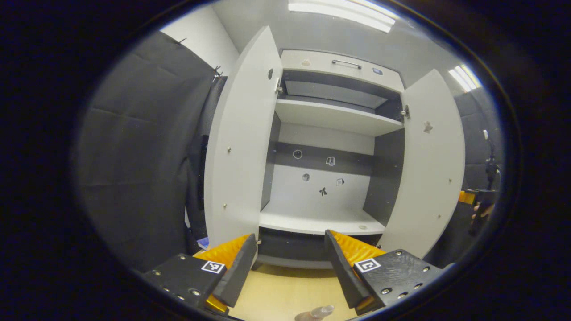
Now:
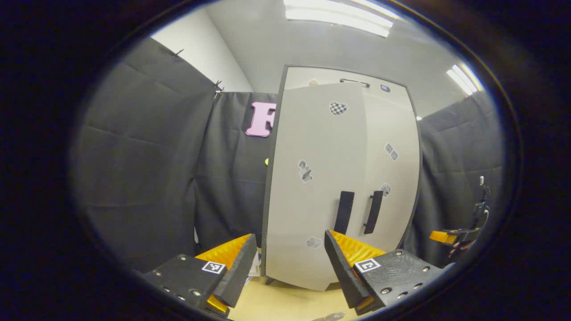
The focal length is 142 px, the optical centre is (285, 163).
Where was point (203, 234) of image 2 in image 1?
[194, 216]
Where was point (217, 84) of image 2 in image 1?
[215, 69]
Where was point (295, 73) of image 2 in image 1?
[289, 55]
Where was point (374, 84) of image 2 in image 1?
[367, 67]
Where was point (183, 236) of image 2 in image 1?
[174, 217]
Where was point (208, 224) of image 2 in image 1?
[199, 204]
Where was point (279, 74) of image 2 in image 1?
hidden
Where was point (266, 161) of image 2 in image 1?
hidden
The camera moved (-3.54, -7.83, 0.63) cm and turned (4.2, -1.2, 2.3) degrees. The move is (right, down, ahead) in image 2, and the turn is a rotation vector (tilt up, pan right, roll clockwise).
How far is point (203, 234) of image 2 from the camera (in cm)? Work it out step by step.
Same point in image 1: (194, 216)
Lens distortion: too large to triangulate
Estimated depth ≈ 83.2 cm
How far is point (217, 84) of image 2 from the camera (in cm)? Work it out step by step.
Same point in image 1: (215, 69)
Lens distortion: too large to triangulate
Estimated depth ≈ 107.0 cm
